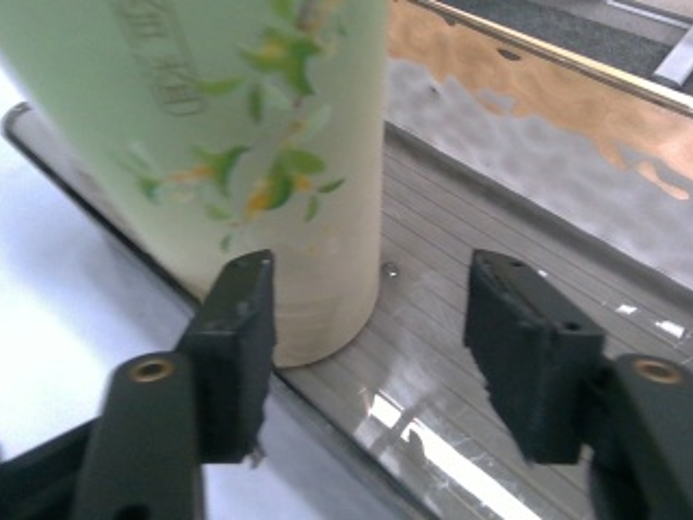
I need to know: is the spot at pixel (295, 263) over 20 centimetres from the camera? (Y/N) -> N
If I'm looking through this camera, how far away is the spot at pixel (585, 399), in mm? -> Around 74 millimetres
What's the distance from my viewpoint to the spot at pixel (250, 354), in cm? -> Around 7.5 centimetres
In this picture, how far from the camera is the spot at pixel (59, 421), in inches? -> Around 7.4 inches
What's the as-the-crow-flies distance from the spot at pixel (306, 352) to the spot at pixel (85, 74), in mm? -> Around 128 millimetres
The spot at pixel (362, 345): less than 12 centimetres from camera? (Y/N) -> N
